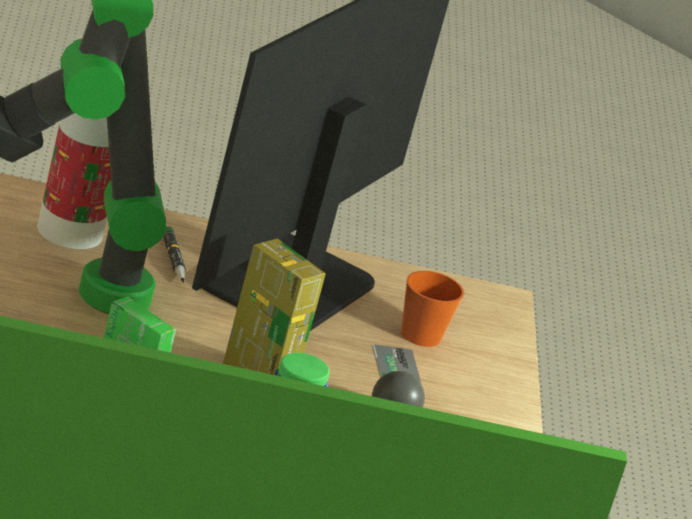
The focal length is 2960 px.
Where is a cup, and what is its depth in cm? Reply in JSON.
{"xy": [429, 307], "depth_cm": 384.5}
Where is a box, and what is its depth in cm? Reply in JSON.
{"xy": [273, 308], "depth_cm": 363.1}
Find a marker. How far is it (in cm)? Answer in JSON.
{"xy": [174, 253], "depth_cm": 390.9}
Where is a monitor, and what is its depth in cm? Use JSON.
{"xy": [317, 139], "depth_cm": 380.1}
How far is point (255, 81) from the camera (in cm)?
355.0
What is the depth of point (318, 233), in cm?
387.3
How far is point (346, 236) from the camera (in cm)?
583.8
